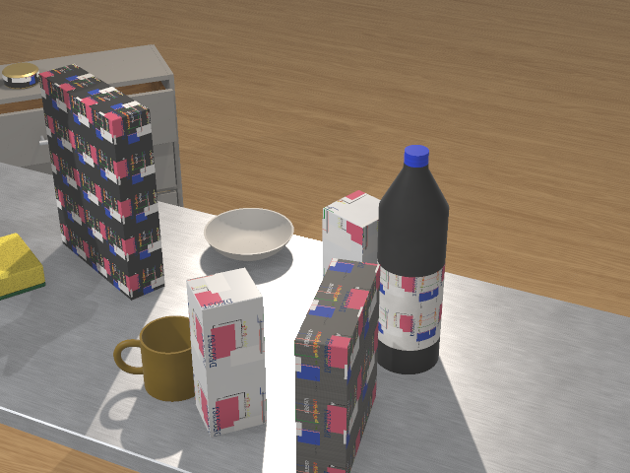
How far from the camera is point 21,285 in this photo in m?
1.63

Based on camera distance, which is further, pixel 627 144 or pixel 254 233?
pixel 627 144

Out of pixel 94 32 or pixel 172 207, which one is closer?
pixel 172 207

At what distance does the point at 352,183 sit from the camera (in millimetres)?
3791

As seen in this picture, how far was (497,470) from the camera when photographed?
131.7 cm

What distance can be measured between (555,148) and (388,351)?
2.71 metres

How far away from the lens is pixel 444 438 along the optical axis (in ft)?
4.48

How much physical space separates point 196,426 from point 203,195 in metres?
2.38

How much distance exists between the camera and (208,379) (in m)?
1.32

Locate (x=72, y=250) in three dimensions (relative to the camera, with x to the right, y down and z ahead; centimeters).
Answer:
(-37.9, 2.2, 173.2)

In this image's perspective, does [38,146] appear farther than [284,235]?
Yes

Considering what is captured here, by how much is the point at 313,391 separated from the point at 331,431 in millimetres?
57

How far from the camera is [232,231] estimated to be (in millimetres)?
1767

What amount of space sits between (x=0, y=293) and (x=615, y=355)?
87.7 centimetres

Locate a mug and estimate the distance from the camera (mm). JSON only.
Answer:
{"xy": [162, 368], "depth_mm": 1398}

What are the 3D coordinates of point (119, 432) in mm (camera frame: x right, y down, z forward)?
(-243, 243, 1376)

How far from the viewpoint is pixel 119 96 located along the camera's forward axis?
5.035ft

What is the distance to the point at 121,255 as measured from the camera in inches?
62.64
